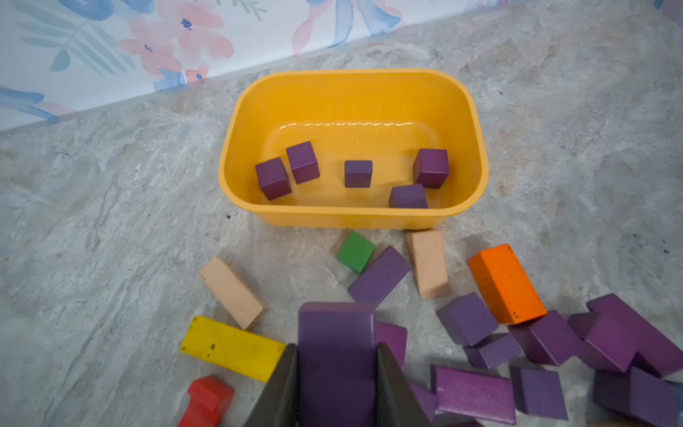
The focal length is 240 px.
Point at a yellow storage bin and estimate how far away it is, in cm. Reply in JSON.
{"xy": [354, 219], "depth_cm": 21.8}
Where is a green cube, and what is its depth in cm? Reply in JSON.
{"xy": [355, 252], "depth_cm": 23.6}
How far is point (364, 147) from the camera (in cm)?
29.8
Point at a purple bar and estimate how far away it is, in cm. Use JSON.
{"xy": [335, 333], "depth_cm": 8.4}
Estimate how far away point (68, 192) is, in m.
0.30
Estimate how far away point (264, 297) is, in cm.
23.9
